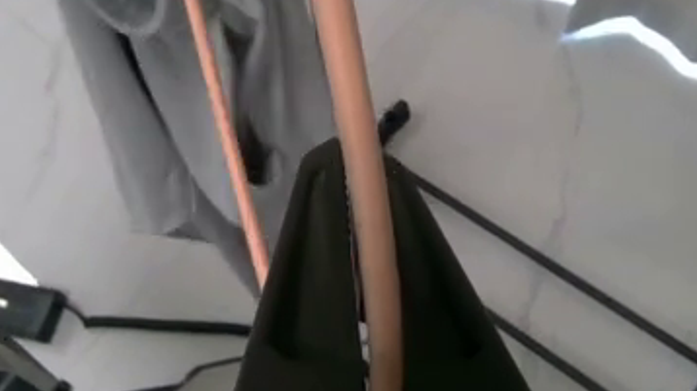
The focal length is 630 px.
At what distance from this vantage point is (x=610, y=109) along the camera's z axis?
129.9 cm

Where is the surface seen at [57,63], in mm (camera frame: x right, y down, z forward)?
(-683, -310, 1413)

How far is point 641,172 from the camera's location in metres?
1.238

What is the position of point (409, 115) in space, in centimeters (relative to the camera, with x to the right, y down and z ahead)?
(12.6, -16.7, 133.2)

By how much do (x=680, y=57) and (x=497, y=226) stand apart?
543 millimetres

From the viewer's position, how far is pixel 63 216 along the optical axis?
1251mm

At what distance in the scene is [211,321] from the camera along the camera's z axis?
1154 mm

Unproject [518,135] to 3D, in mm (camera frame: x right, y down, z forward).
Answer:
(340, -121, 1293)

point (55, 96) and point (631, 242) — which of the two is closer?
point (631, 242)

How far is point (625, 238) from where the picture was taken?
1.182 metres

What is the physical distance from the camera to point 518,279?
3.804 ft

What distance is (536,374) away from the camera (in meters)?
1.084

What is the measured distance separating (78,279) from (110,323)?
11.7 cm

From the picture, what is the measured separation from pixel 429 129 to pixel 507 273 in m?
0.337

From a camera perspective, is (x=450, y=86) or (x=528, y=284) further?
(x=450, y=86)

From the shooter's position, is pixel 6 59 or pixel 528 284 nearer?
pixel 528 284

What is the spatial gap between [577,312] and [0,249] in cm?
111.1

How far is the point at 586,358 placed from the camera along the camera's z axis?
1.091 meters

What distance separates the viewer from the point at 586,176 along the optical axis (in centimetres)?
124.3

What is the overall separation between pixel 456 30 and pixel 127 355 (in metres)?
0.970

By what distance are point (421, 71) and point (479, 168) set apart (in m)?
0.264
